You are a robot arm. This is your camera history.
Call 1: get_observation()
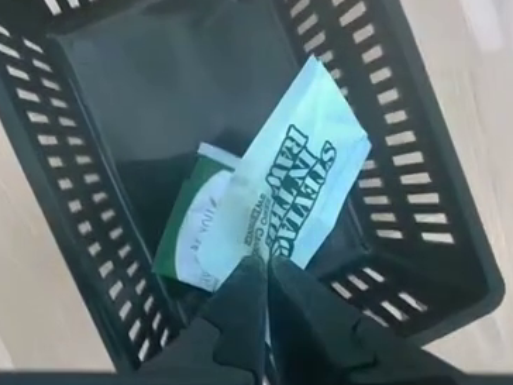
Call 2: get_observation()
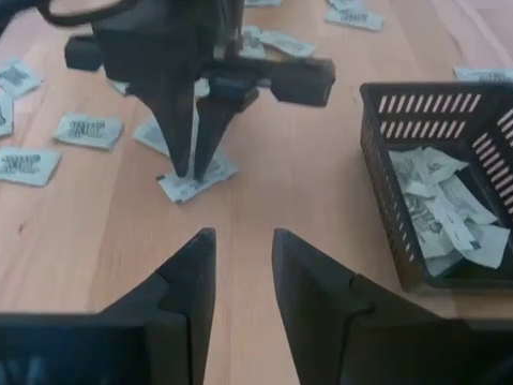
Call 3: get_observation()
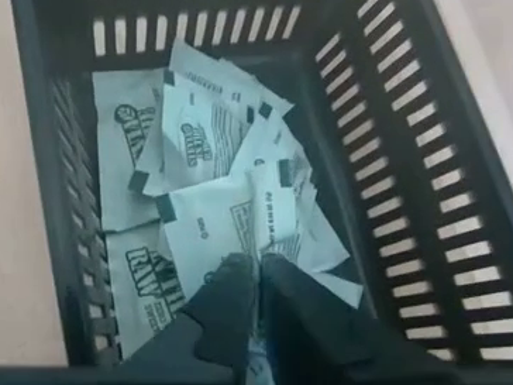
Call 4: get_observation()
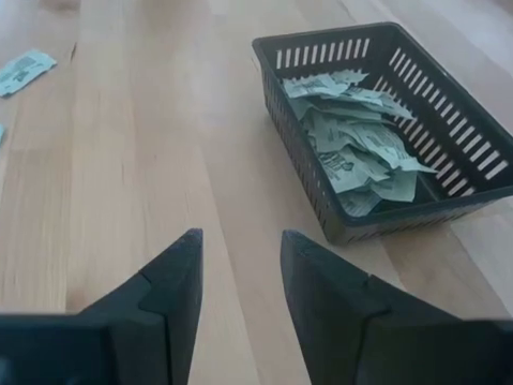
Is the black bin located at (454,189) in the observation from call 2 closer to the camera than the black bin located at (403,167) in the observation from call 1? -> No.
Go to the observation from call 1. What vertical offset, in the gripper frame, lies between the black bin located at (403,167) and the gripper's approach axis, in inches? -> Up 0.7 in.
